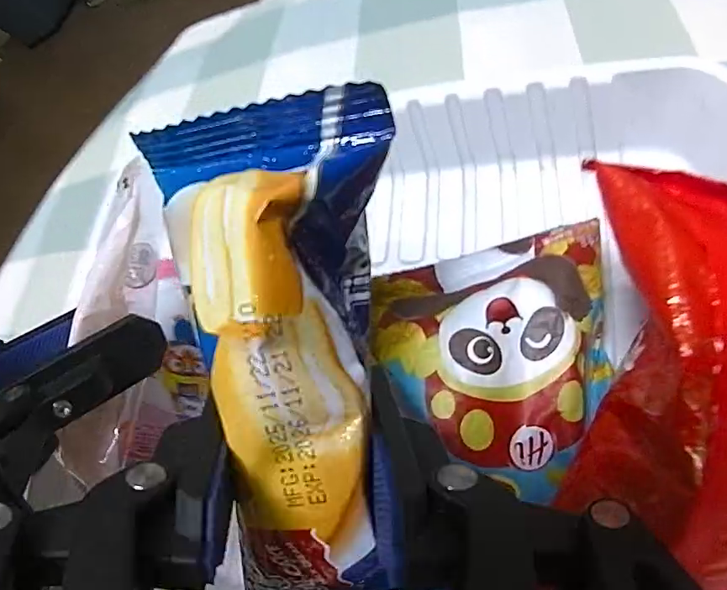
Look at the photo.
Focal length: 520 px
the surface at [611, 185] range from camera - 0.102 m.
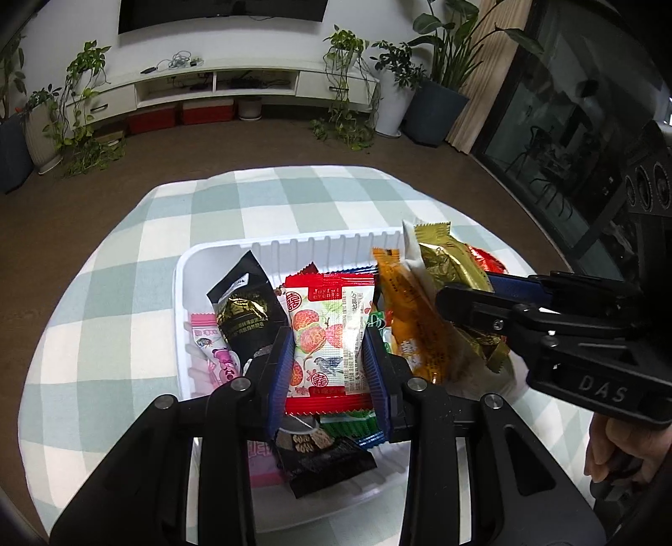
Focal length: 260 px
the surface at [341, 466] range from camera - 0.101 m.
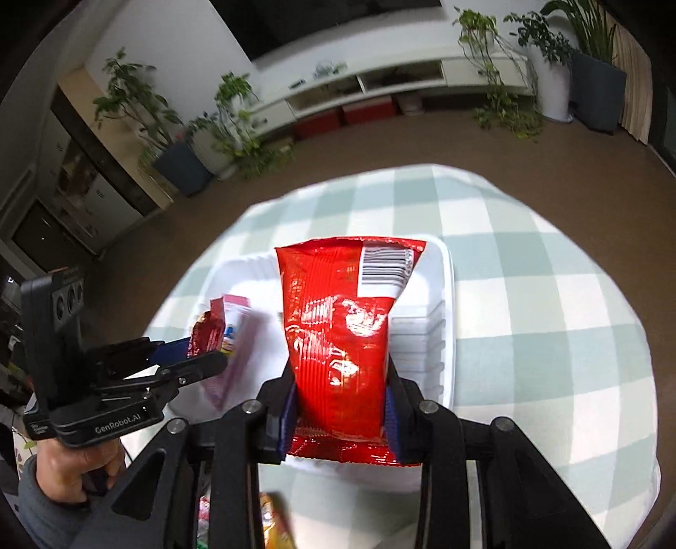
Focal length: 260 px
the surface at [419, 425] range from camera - 0.071 m.
